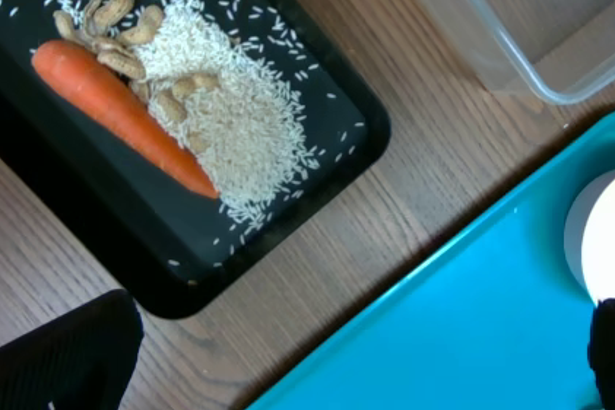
1. Between the teal tray near 468,340 and the black tray near 54,156, how far is it in centimetres?
~30.4 centimetres.
2. gripper aperture needed for the carrot in centimetres?
~2.4 centimetres.
3. How long would the carrot be if I held it up to a ruler in centimetres?
~12.9 centimetres.
4. Which object has the greater depth, the teal tray near 468,340 or the carrot?
The teal tray.
